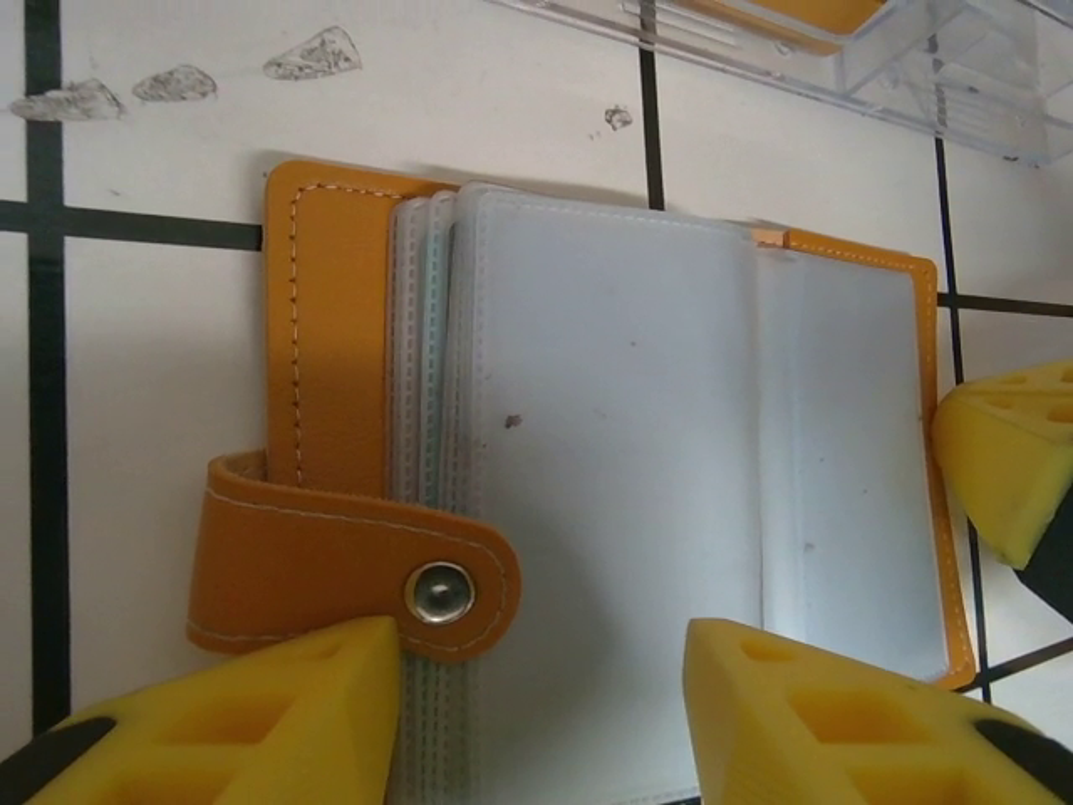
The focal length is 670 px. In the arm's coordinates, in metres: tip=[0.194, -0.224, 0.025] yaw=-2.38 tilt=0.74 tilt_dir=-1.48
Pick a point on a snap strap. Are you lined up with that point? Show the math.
Snap strap: pixel (362, 579)
Going straight down, the gripper lands at: (522, 638)
Offset right in the picture: about -0.026 m
Offset up in the picture: about 0.011 m
Picture right, in the arm's axes = (cos(yaw), sin(yaw)) = (cos(-2.38), sin(-2.38)) = (-0.724, -0.690)
Picture up, in the arm's axes = (-sin(yaw), cos(yaw)) = (0.690, -0.724)
Move = offset right * picture right + offset up * picture up = -0.026 * (-0.724, -0.690) + 0.011 * (0.690, -0.724) = (0.026, 0.010) m
Target = tip + move = (0.194, -0.224) + (0.026, 0.010) = (0.220, -0.214) m
Length of the move = sqrt(0.026^2 + 0.010^2) = 0.028 m
Lined up (within 0.02 m)? 0.028 >= 0.02, so no
